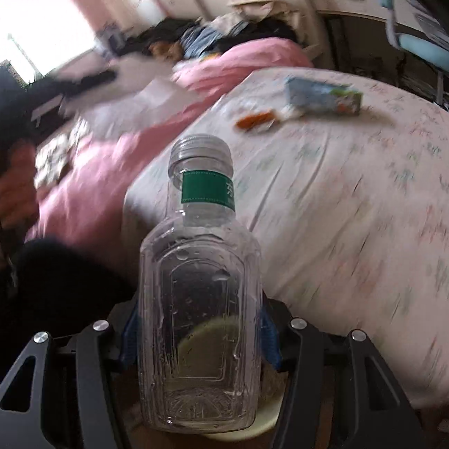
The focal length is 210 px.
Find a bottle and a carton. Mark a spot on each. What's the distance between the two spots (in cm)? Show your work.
Bottle: pixel (201, 294), depth ≈ 8.3 cm
Carton: pixel (324, 97), depth ≈ 23.4 cm
Offset in the image plane ≈ 29.9 cm
Depth offset = 23.4 − 8.3 = 15.1 cm
Straight-line distance = √(offset in the image plane² + depth offset²) = √(29.9² + 15.1²) = 33.5 cm
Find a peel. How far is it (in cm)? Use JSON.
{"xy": [255, 120], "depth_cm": 28.9}
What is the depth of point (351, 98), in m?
0.205
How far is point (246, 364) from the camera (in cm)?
7.4
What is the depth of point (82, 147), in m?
0.510
